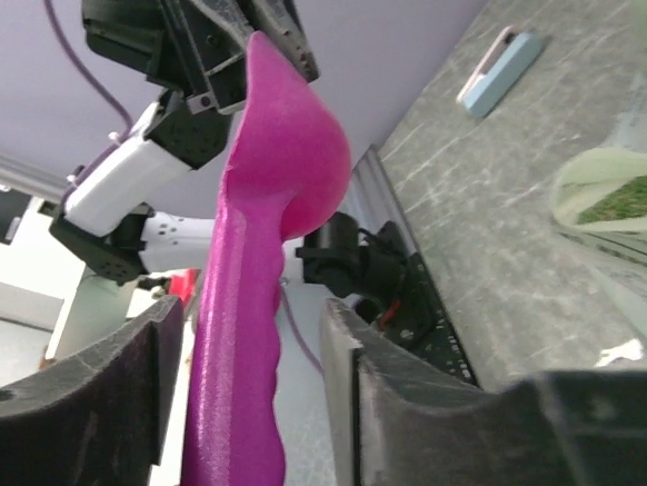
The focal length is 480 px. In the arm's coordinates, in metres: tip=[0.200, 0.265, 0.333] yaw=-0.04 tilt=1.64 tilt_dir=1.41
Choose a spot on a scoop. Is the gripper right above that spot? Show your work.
Scoop: pixel (287, 174)
Where the gripper would land: right of the picture
Error right in the picture ≈ 0.026 m (measured parallel to the ground, though from here the point appears left of the landing spot)
Error up in the picture ≈ 0.037 m
Picture right, in the arm's axes = (cos(yaw), sin(yaw)) = (cos(-0.04), sin(-0.04)) = (0.999, -0.040)
Picture up, in the arm's axes = (-sin(yaw), cos(yaw)) = (0.040, 0.999)
Move = error right × picture right + error up × picture up = 0.026 × (0.999, -0.040) + 0.037 × (0.040, 0.999) = (0.027, 0.036) m
Target = tip + move = (0.200, 0.265) + (0.027, 0.036) = (0.227, 0.301) m
Distance to move = √(0.027² + 0.036²) = 0.045 m
Lined up (within 0.02 m)? 0.045 ≥ 0.02, so no
